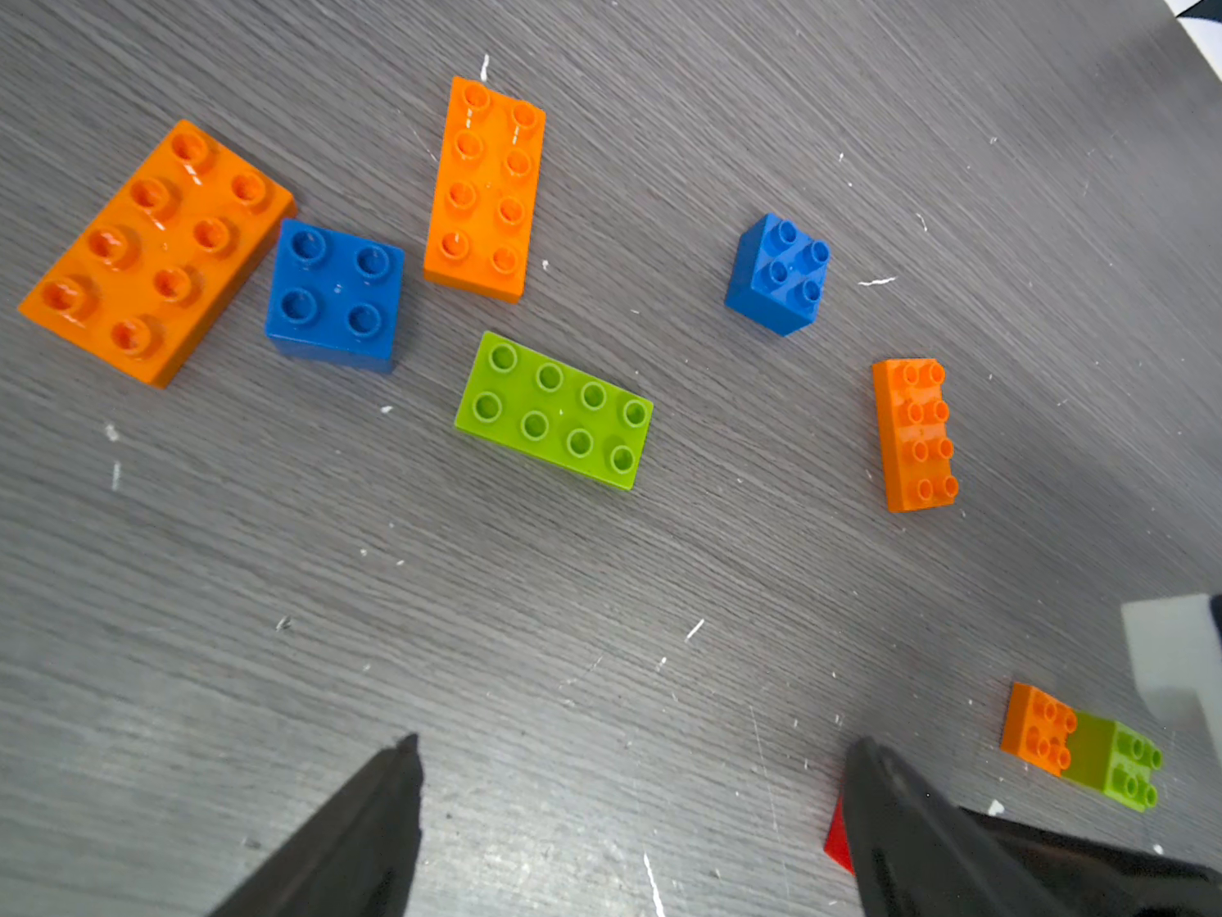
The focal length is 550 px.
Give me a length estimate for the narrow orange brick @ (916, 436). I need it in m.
0.062 m, roughly.
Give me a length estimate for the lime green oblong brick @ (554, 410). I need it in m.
0.063 m, roughly.
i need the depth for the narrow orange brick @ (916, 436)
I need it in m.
The depth is 0.246 m.
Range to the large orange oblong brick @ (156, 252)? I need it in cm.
Depth: 14.5 cm.
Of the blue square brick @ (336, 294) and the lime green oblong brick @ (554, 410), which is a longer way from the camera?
The lime green oblong brick, it's more distant.
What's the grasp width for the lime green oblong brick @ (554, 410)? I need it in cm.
3.1 cm or so.
